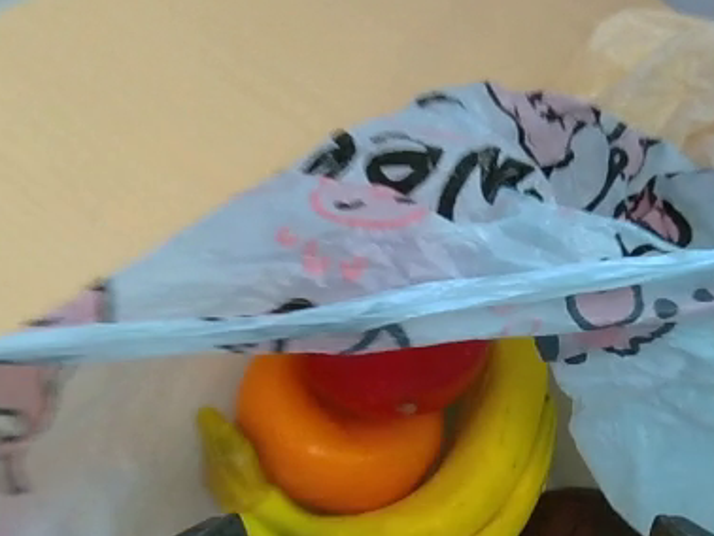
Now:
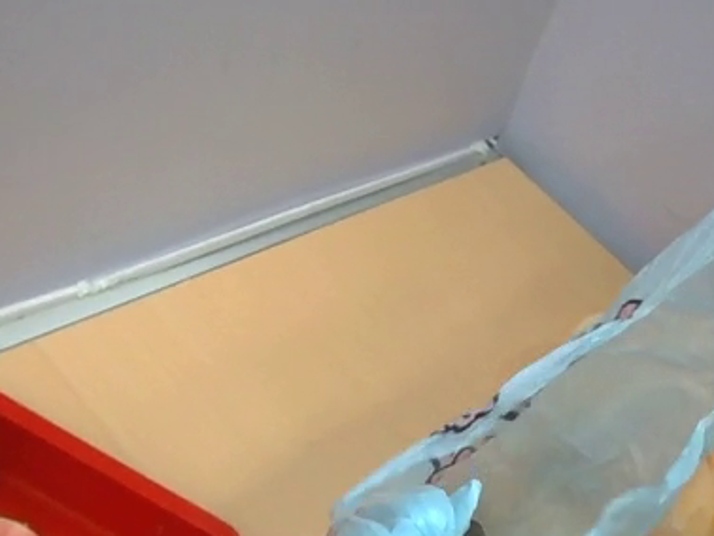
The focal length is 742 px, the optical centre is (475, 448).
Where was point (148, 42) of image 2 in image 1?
out of view
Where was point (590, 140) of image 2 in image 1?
out of view
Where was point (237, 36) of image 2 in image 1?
out of view
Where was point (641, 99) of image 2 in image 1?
out of view
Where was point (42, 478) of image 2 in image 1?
out of view
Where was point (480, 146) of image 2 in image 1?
out of view
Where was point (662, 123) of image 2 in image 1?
out of view
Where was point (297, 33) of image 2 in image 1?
out of view
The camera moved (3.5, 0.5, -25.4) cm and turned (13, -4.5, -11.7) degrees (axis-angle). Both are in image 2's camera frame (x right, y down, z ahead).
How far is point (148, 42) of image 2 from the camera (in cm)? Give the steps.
Same point in image 1: out of view, so can't triangulate
Depth ≈ 51.1 cm
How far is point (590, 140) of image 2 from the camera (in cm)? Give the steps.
Same point in image 1: out of view, so can't triangulate
Depth ≈ 87.3 cm
